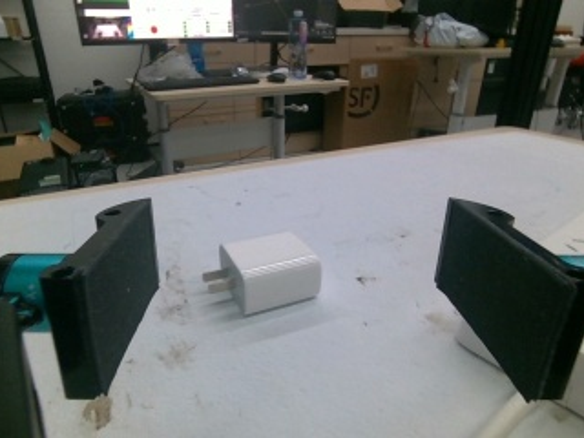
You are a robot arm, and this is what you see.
- Does a 5.8 cm opening suffice to grasp the white plug adapter at (269, 272) across its width? Write 1 for yes and 0 for no.
= 1
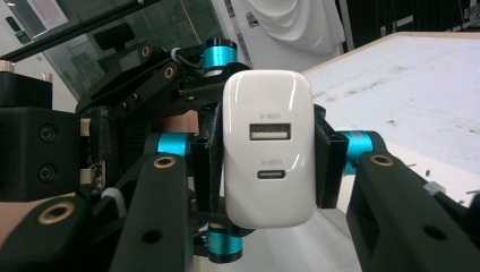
- Does a 2 cm opening suffice to grasp the white charger across its width? Write 1 for yes and 0 for no.
= 0
